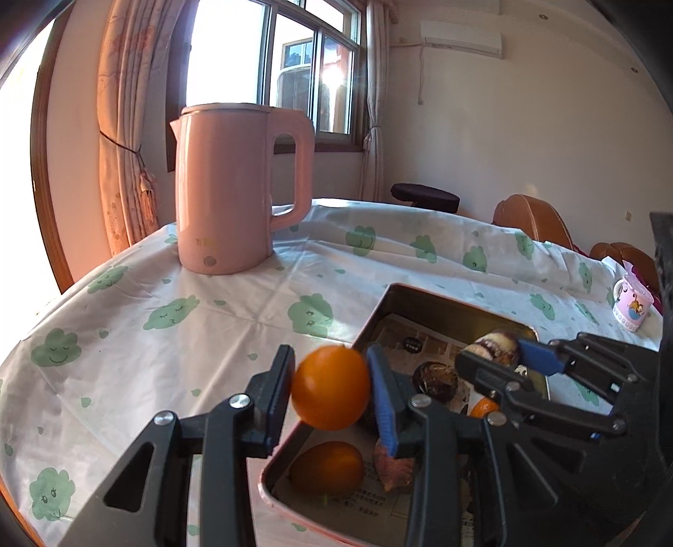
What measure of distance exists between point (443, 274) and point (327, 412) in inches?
11.76

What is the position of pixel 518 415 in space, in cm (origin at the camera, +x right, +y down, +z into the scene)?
(8.0, 5.4, 7.7)

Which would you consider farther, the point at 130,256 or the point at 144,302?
the point at 130,256

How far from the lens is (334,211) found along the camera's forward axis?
1.294ft

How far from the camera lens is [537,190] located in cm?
168.1

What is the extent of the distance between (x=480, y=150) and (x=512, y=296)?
228.4cm

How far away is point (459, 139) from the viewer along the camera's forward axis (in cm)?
187.4

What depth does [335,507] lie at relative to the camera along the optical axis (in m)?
0.104

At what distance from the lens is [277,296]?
10.77 inches

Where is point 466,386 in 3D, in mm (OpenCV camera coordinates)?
(113, 81, 180)

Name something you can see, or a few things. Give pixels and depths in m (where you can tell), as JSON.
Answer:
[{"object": "tall pink kettle", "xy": [236, 189], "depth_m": 0.275}, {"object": "pink mug", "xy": [633, 309]}, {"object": "metal tray", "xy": [374, 314], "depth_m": 0.186}]

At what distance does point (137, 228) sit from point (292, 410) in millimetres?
819

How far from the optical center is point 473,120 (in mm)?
1719

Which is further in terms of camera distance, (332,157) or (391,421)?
(332,157)

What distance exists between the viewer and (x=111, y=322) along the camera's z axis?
0.201 meters

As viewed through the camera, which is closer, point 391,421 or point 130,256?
point 391,421

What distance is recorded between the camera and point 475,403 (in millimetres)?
164

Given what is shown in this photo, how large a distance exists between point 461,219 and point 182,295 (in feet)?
1.415
